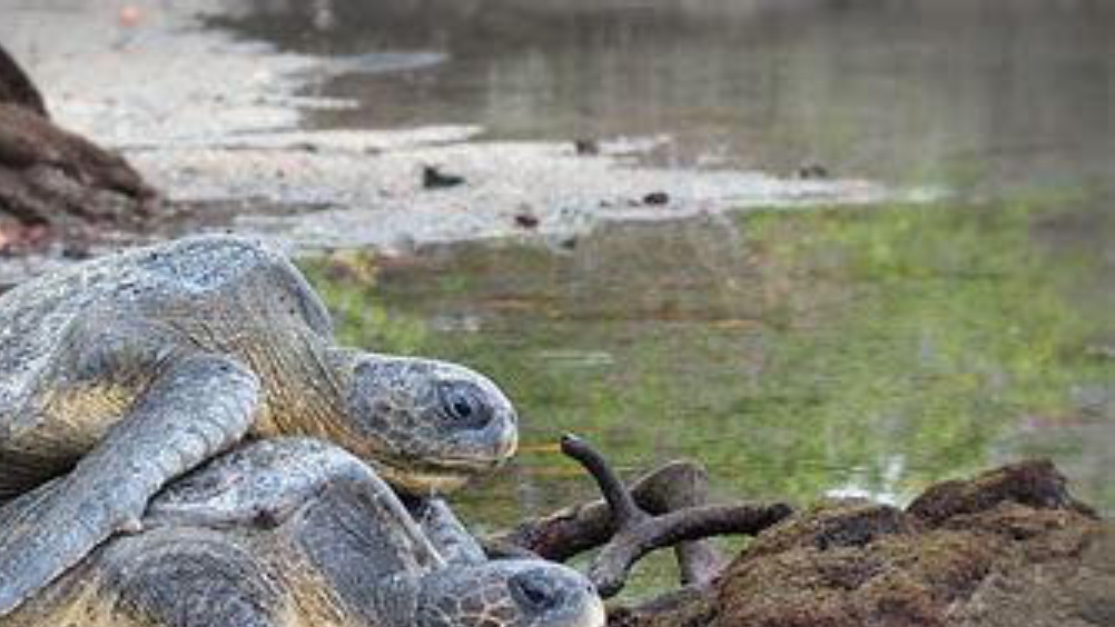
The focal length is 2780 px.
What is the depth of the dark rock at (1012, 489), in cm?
500.0
